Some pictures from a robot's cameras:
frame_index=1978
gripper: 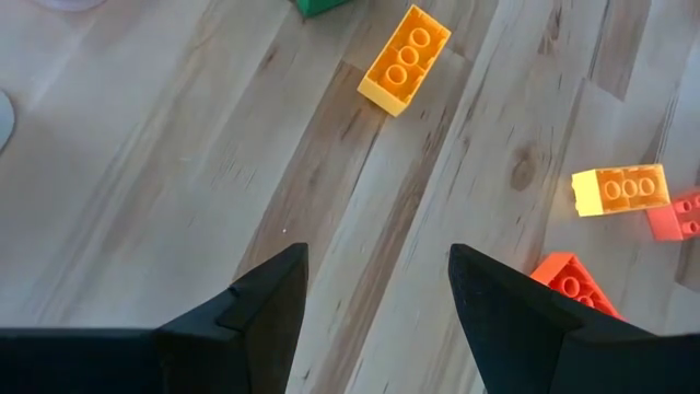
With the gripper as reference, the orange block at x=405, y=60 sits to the right.
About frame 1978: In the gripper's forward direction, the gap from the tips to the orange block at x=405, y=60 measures 15.1 cm.
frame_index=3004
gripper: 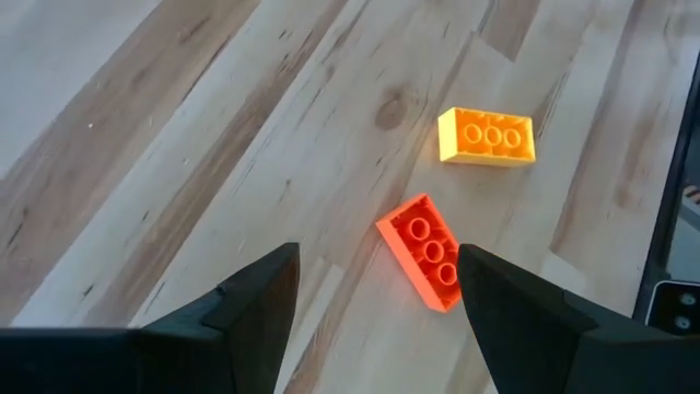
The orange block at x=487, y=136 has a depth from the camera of 24.3 cm.
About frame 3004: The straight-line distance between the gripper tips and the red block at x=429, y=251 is 11.6 cm.
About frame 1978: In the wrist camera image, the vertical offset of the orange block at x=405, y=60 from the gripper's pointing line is 6.2 cm up.
